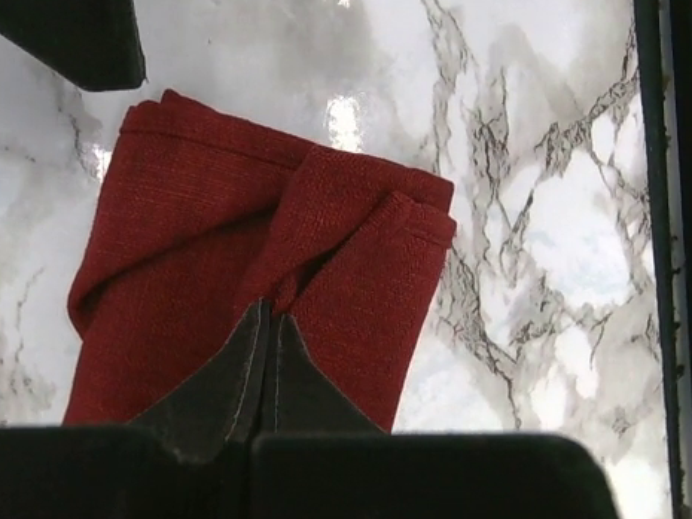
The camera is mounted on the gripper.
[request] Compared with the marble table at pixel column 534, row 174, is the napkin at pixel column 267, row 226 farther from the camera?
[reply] No
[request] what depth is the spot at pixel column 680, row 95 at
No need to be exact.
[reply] 23 cm
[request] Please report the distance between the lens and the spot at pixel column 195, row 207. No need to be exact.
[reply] 17 cm
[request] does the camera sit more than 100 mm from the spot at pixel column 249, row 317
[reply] Yes
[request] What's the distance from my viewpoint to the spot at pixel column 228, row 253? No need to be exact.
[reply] 18 cm
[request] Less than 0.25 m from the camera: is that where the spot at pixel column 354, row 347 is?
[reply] Yes
